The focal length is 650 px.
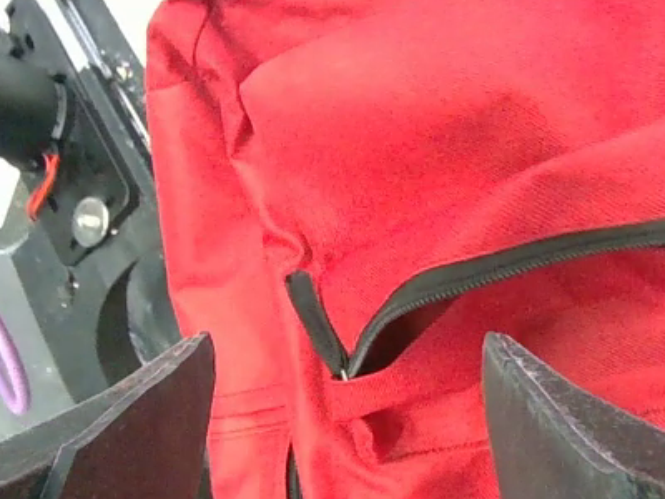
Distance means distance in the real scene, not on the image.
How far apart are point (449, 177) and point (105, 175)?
242mm

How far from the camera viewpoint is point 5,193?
0.454 m

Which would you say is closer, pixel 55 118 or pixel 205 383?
pixel 205 383

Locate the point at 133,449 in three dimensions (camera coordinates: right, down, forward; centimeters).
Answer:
(-3.1, 3.1, 10.2)

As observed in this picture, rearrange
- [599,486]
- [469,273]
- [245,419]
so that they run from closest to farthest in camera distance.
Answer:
[599,486] < [469,273] < [245,419]

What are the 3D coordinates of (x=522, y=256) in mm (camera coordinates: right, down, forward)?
(51, 2, 170)

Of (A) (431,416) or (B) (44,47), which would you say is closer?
(A) (431,416)

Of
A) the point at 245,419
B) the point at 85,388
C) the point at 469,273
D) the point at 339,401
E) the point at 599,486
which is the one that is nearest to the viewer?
the point at 599,486

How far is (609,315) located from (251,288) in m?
0.164

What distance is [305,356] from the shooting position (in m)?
0.275

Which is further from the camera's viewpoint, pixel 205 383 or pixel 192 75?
pixel 192 75

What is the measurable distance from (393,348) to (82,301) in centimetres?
24.7

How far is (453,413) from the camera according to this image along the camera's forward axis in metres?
0.252

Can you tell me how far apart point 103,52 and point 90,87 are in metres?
0.027

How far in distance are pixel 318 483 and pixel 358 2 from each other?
19.5 cm

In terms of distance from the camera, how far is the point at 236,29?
0.931 feet

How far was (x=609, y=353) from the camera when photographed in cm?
21.5

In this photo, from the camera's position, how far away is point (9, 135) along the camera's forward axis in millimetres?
392

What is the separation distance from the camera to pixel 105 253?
396 mm

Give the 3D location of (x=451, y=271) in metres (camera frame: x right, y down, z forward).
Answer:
(0.033, 0.006, 0.179)

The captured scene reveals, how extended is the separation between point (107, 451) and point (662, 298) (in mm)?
179

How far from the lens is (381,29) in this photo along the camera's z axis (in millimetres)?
247

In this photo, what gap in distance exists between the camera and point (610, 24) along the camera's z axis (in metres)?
0.205
